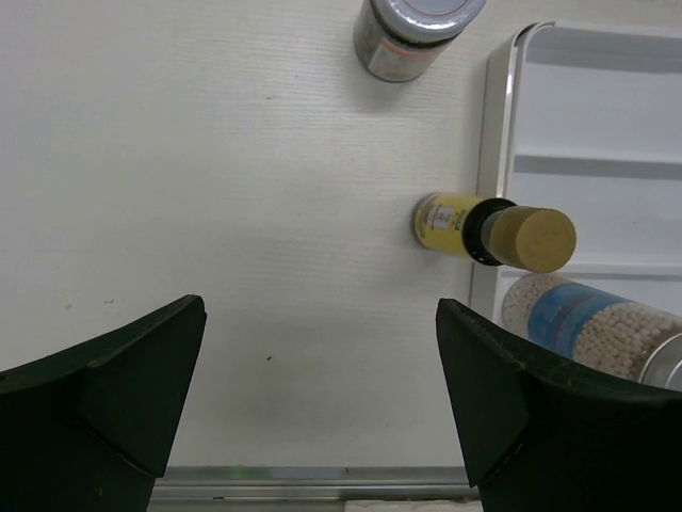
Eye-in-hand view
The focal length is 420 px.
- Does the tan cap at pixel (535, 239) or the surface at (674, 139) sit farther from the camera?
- the surface at (674, 139)
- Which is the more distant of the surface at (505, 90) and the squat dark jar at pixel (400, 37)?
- the surface at (505, 90)
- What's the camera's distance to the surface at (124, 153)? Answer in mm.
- 303 millimetres
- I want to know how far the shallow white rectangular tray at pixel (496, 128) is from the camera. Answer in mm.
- 288 millimetres
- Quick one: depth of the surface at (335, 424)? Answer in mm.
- 347 millimetres
